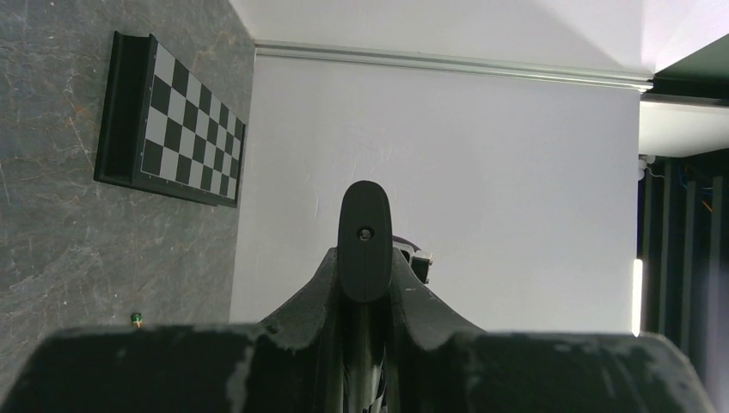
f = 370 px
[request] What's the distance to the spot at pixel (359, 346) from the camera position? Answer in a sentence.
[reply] The spot at pixel (359, 346) appears at a camera distance of 0.104 m.
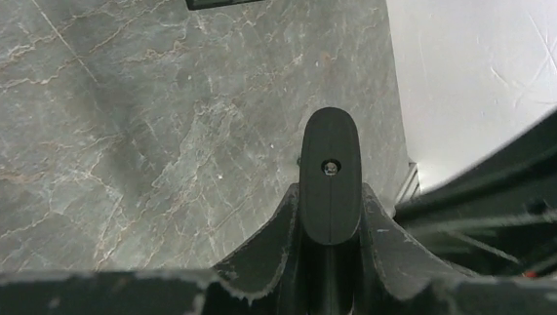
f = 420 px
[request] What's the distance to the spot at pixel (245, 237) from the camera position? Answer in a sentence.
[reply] The spot at pixel (245, 237) appears at a camera distance of 0.349 m.
